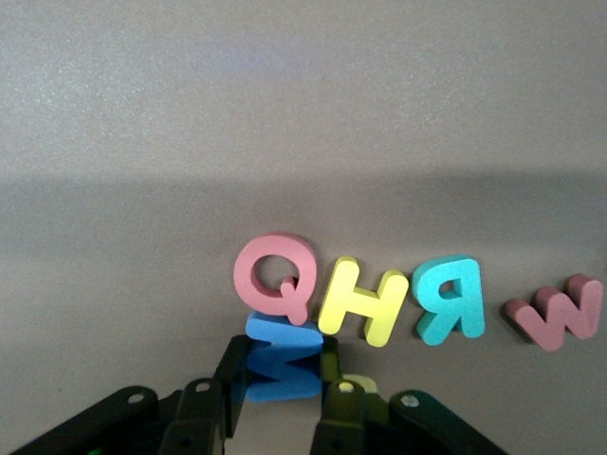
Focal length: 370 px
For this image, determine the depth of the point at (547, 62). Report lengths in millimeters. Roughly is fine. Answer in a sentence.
I'd say 132 mm.

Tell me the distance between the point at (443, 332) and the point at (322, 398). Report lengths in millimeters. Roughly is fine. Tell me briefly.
Around 56 mm.

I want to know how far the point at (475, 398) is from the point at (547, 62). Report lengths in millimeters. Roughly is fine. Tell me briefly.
Best guess: 140 mm.

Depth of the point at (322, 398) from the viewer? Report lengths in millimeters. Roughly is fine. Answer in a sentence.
The camera is 127 mm from the point at (322, 398).

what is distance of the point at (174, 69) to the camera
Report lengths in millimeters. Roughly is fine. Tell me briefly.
132 mm or so.

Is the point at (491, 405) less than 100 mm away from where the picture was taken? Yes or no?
No

